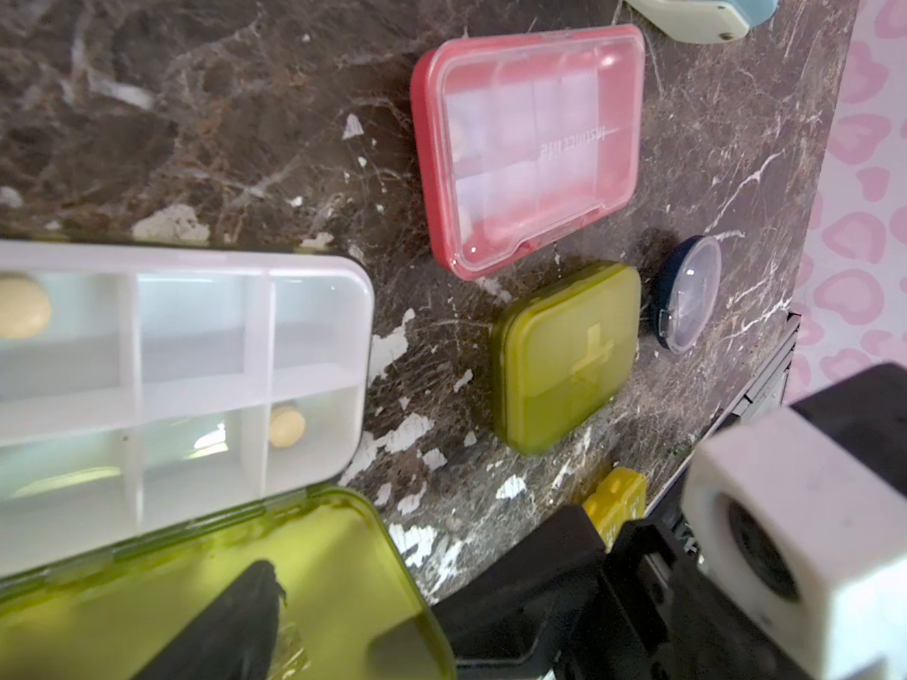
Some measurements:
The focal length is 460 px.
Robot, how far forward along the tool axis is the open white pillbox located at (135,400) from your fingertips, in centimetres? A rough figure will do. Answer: 3
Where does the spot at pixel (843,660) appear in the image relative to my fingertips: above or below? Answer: below
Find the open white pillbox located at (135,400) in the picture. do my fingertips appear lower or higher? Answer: lower
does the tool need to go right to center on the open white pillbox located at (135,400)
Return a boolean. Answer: false
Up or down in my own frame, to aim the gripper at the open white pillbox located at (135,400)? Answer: up
